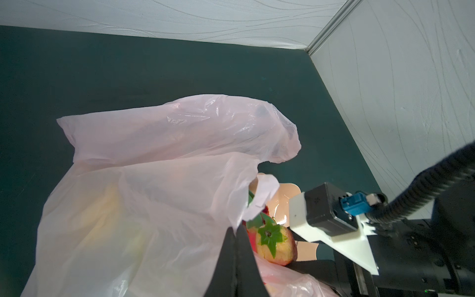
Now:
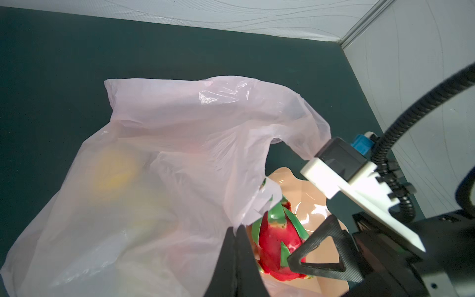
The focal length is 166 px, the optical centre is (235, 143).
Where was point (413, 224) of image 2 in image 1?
moved
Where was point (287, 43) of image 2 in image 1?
[259, 52]
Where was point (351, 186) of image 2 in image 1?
moved
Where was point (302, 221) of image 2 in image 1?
[280, 222]
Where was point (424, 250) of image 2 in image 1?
moved
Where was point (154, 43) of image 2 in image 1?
[123, 56]
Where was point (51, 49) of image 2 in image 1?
[4, 66]
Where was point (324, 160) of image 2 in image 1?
moved
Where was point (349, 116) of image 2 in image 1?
[319, 118]
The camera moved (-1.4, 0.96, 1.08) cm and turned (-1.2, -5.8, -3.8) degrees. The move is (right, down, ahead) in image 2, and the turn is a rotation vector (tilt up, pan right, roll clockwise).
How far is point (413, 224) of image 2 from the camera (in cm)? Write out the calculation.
Same point in image 1: it moved, so can't triangulate
Depth by eye ≈ 13.6 cm
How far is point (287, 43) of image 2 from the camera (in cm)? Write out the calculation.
Same point in image 1: (259, 52)
Lens distortion: small, but non-square pixels can throw off triangulation
Depth by eye ≈ 55.9 cm
